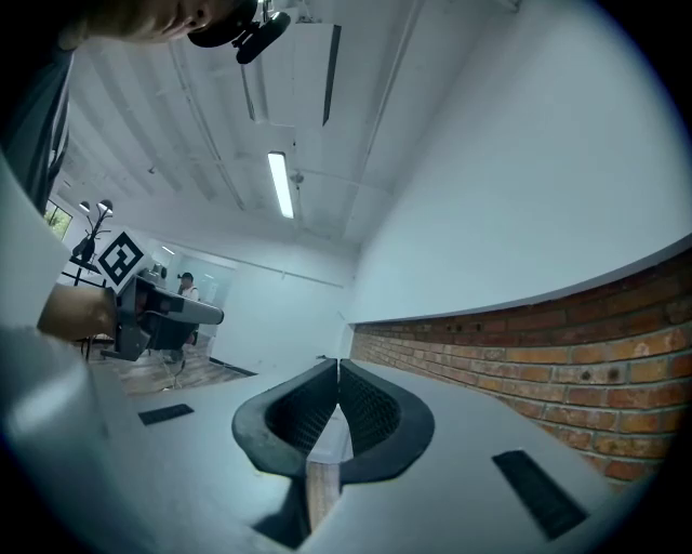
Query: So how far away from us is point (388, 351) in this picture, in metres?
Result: Around 1.42 meters.
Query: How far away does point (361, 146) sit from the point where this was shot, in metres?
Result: Around 1.68 meters.
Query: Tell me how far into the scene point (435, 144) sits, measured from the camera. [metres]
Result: Around 1.01 meters.
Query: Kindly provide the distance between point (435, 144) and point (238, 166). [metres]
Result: Around 2.95 meters.
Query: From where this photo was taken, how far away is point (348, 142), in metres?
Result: Around 1.66 meters.
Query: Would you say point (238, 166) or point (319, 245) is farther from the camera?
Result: Point (319, 245).
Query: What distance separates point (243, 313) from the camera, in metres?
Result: Around 2.81 meters.
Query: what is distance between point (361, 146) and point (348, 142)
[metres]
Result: Around 0.17 meters.
